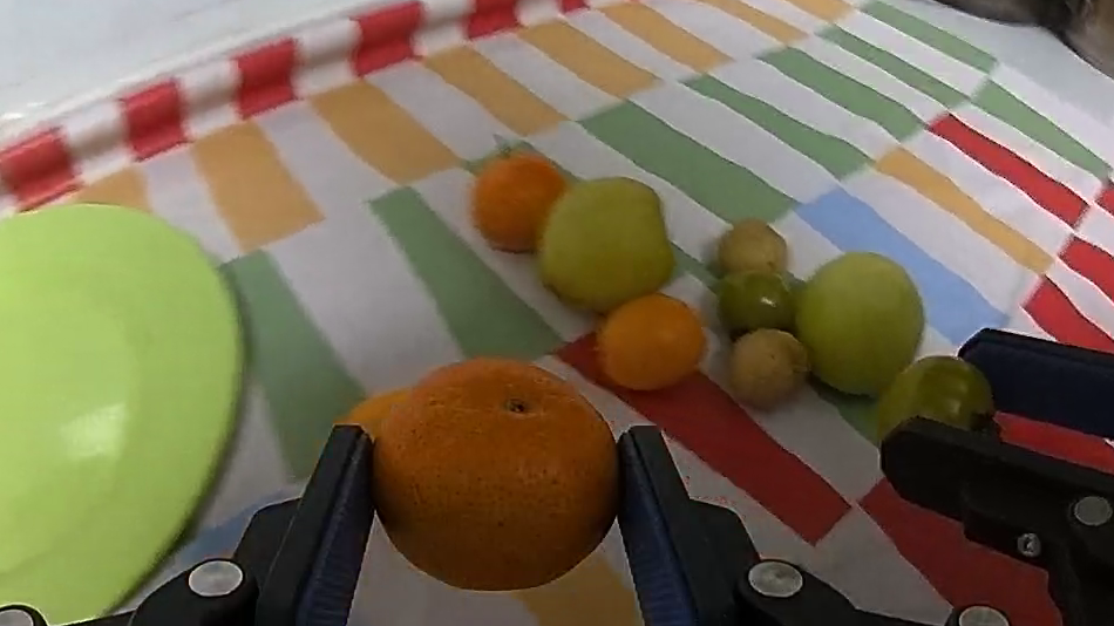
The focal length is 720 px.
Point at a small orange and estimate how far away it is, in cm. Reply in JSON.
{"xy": [652, 341], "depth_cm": 22.2}
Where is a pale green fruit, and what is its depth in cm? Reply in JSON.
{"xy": [609, 242], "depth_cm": 23.6}
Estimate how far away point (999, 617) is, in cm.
6.2
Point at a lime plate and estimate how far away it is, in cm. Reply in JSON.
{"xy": [11, 439], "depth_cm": 21.5}
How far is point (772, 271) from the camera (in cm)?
24.7
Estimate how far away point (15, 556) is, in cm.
18.0
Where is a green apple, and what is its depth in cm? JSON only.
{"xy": [861, 324], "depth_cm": 21.1}
